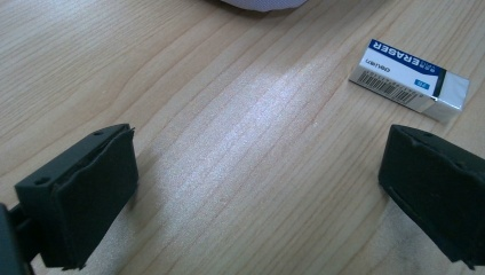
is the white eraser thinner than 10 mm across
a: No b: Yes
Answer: a
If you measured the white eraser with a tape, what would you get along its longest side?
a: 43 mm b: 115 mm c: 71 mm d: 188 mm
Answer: a
